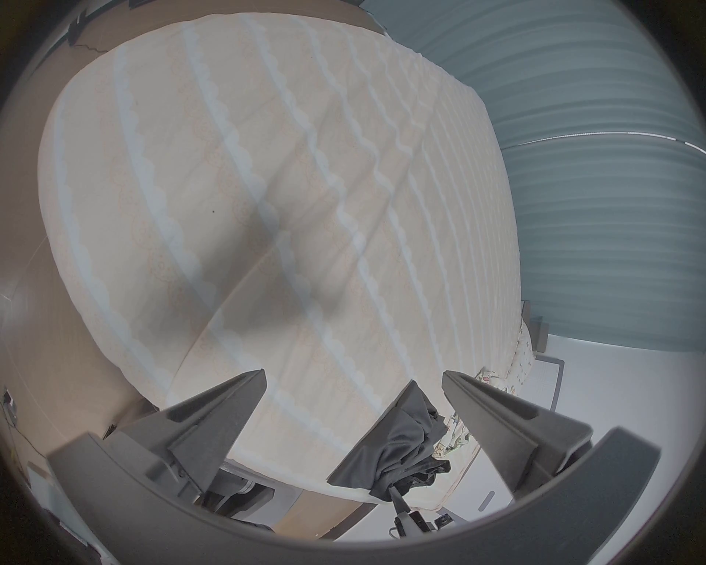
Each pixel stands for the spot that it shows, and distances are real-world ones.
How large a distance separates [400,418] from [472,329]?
0.32 m

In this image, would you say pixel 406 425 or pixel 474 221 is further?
pixel 474 221

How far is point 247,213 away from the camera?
0.448 ft

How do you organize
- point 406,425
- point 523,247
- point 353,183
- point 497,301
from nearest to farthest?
point 353,183, point 406,425, point 497,301, point 523,247

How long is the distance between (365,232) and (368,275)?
4.9 centimetres

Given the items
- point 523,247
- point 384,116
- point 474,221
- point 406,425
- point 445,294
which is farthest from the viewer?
point 523,247

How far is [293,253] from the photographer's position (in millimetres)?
162

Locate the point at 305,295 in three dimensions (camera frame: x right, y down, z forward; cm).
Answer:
(-4.2, 1.2, 17.3)

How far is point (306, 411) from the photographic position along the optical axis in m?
0.18

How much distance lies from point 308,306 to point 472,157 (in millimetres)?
596

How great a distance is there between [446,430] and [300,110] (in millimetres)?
681

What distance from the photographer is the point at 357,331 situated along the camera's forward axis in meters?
0.21

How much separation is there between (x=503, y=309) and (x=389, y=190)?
0.79m

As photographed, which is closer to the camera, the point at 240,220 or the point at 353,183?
the point at 240,220

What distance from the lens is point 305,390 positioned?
178 millimetres

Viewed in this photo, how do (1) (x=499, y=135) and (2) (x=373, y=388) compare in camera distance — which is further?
(1) (x=499, y=135)

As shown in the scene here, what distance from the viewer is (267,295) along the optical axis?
0.499 ft

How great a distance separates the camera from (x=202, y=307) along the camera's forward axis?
0.12m

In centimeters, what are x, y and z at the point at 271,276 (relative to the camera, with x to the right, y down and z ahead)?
(-6.7, -0.5, 15.3)

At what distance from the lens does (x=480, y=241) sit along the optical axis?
0.44m

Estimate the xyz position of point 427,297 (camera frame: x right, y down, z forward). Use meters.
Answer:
(0.122, 0.024, 0.294)

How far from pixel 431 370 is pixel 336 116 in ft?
1.39

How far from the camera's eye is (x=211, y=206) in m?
0.12
